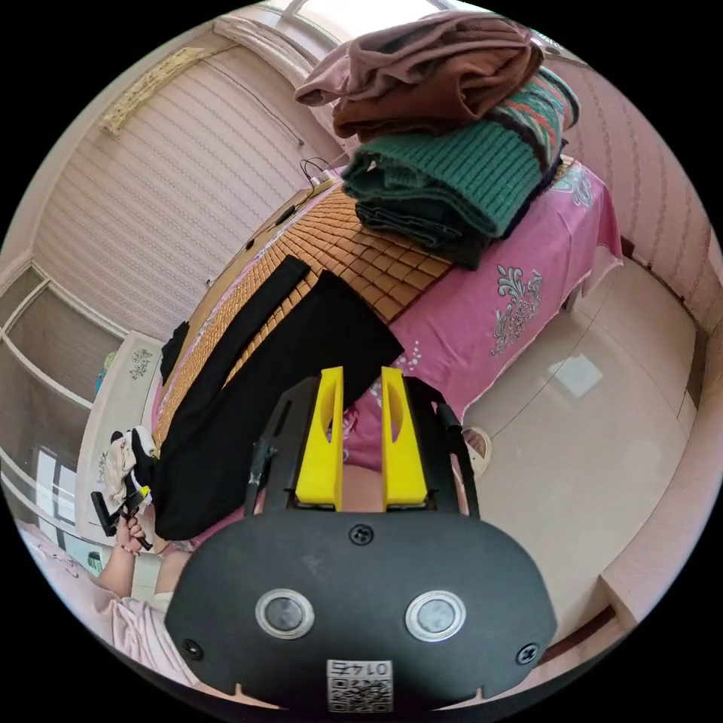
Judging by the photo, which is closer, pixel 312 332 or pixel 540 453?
pixel 312 332

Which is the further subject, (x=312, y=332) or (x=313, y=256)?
(x=313, y=256)

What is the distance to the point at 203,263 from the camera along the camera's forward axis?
138.4 centimetres

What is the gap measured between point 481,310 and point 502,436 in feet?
1.602

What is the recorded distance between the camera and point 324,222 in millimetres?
514

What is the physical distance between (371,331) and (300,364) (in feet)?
0.366

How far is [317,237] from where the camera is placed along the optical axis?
1.585 ft

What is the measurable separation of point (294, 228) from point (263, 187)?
1.195 metres

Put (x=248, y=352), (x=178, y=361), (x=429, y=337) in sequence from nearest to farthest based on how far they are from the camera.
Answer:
1. (x=429, y=337)
2. (x=248, y=352)
3. (x=178, y=361)

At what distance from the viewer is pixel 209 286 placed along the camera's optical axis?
60.31 inches

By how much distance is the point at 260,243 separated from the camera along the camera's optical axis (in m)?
0.978

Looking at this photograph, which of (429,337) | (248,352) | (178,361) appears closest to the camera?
(429,337)

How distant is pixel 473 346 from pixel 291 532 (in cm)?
23.2

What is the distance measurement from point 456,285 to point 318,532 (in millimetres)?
234

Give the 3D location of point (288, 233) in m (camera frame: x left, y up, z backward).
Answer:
(0.300, 0.533, -0.705)

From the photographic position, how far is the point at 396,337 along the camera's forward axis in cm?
22.0

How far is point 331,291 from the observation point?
12.19 inches

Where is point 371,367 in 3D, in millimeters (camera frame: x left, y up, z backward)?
(-8, 2, -224)

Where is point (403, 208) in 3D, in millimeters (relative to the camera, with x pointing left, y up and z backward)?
(-44, 182, -198)

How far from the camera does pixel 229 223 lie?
4.214ft

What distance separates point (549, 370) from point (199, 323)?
5.703 feet

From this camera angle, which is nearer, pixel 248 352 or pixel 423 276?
pixel 423 276

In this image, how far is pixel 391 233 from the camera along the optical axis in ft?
0.974
